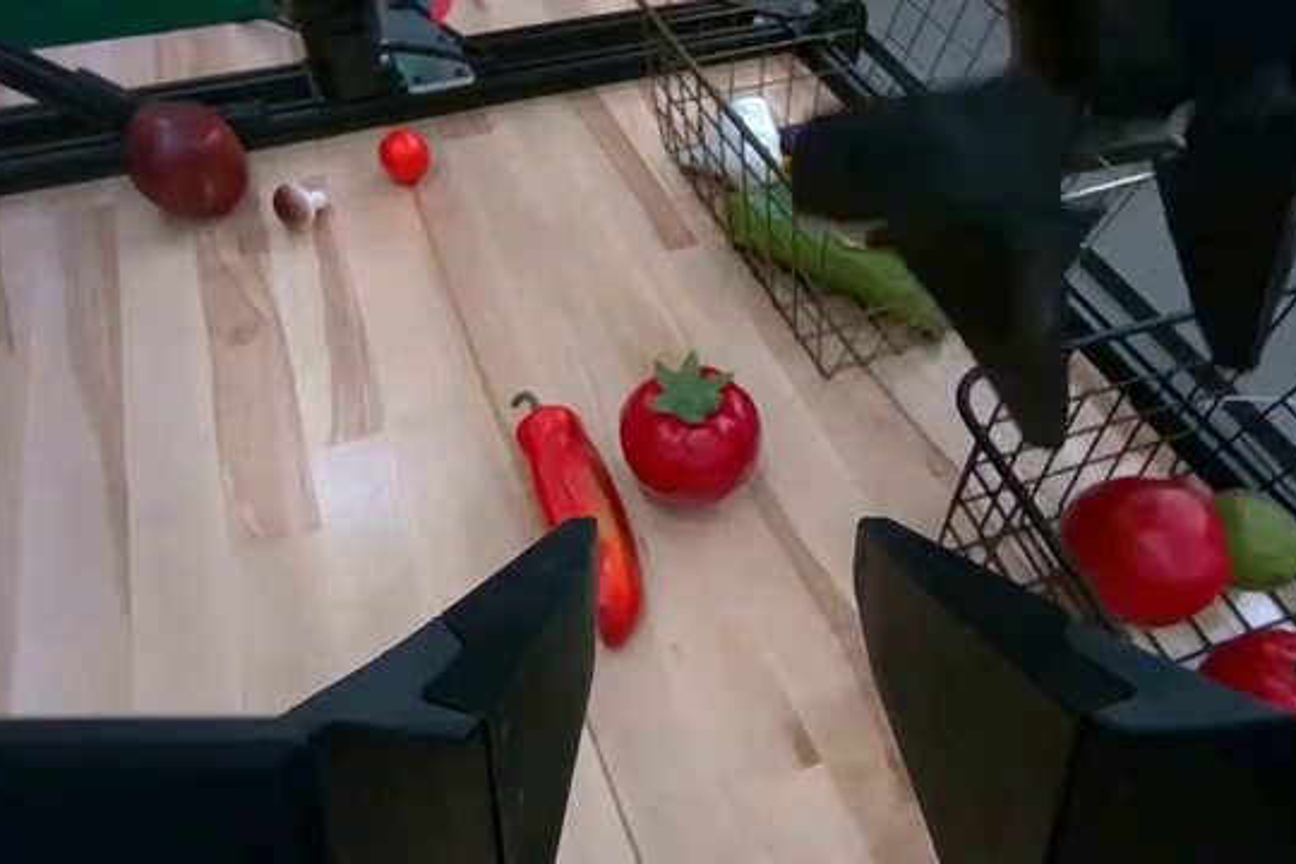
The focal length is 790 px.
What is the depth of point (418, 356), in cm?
45.2
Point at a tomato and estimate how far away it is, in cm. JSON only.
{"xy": [690, 423], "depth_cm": 35.9}
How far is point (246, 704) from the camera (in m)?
0.334
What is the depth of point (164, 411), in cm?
42.0
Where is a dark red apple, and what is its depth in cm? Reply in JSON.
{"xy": [188, 166], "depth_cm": 47.5}
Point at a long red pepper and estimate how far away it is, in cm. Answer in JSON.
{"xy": [572, 483], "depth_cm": 36.9}
